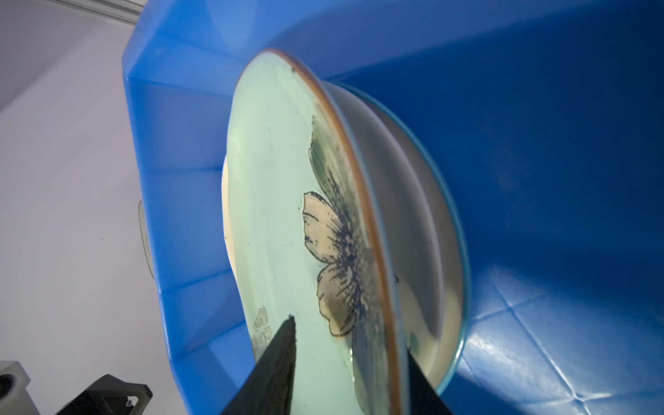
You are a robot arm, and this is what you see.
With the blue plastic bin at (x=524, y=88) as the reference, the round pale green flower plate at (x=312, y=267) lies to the left in the picture.
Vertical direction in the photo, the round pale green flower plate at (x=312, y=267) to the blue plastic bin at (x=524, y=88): up.
